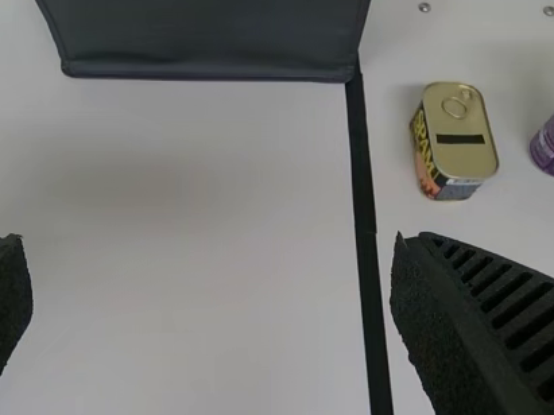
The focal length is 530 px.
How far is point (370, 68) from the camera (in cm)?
55.7
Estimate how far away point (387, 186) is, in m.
0.50
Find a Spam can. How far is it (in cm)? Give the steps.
Pixel: (453, 140)
Edges: (445, 82), (462, 198)
Span in pixels = sqrt((462 - 445)^2 + (198 - 82)^2) = 117 px
Actual span: about 10.9 cm
Depth = focal length * actual span / span in pixels = 530 * 10.9 / 117 = 49.4 cm
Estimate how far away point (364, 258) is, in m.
0.47
